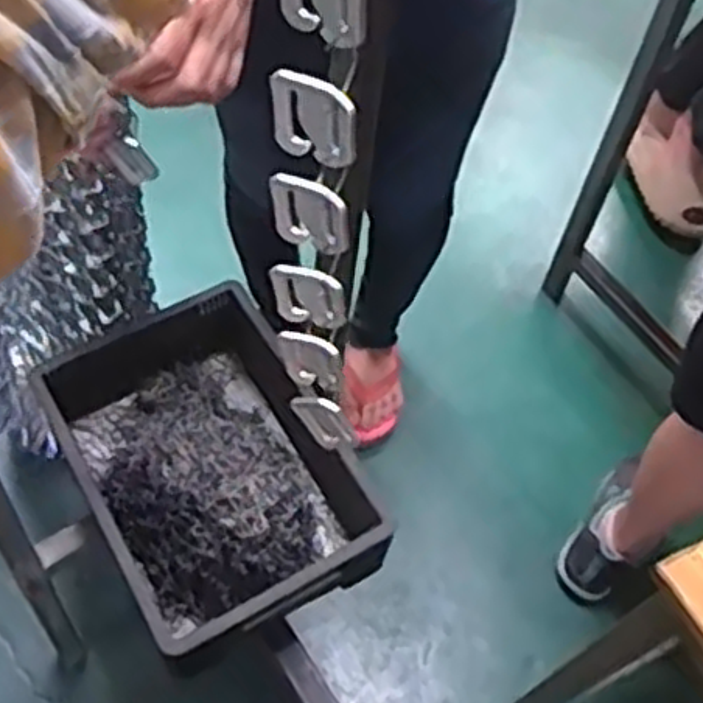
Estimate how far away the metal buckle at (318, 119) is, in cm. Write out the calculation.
Endpoints: (320, 79), (321, 165)
Real size ≈ 3.3 cm
Size in pixels = sqrt((321 - 320)^2 + (165 - 79)^2) = 86 px
Focal length ≈ 990 px
Distance from the camera = focal length * real size / size in pixels = 990 * 3.3 / 86 = 38.0 cm
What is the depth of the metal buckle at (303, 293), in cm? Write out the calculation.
Endpoints: (274, 296), (344, 296)
Real size ≈ 3.4 cm
Size in pixels = 344 - 274 = 70 px
Distance from the camera = focal length * real size / size in pixels = 990 * 3.4 / 70 = 48.1 cm
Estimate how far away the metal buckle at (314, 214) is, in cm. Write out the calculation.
Endpoints: (271, 178), (348, 248)
Real size ≈ 4.5 cm
Size in pixels = sqrt((348 - 271)^2 + (248 - 178)^2) = 104 px
Distance from the camera = focal length * real size / size in pixels = 990 * 4.5 / 104 = 42.8 cm
